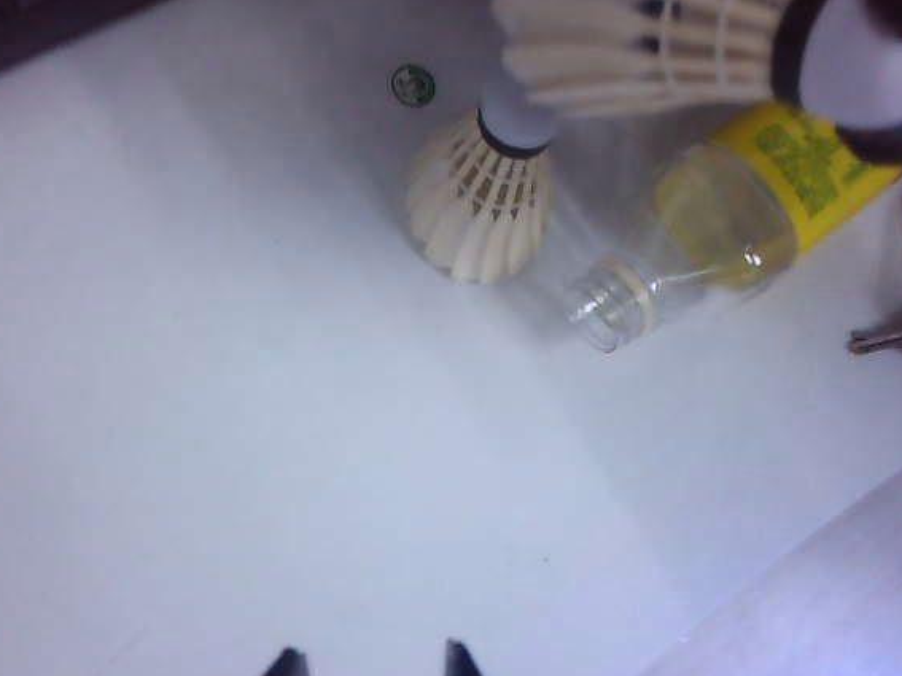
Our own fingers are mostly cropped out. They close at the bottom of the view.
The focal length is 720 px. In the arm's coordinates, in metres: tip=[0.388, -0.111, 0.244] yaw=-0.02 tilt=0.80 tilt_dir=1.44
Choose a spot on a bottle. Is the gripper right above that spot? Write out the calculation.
Bottle: pixel (751, 196)
Going straight down, the gripper lands at: (360, 617)
Offset right in the image ≈ 0.124 m
Offset up in the image ≈ 0.143 m
Image right, in the arm's axes = (cos(yaw), sin(yaw)) = (cos(-0.02), sin(-0.02)) = (1.000, -0.020)
Image up, in the arm's axes = (-sin(yaw), cos(yaw)) = (0.020, 1.000)
Move = offset right × image right + offset up × image up = 0.124 × (1.000, -0.020) + 0.143 × (0.020, 1.000) = (0.127, 0.141) m
New position = tip + move = (0.388, -0.111) + (0.127, 0.141) = (0.515, 0.030) m
Length of the move = √(0.127² + 0.141²) = 0.190 m
Lined up (within 0.02 m)? 0.190 ≥ 0.02, so no
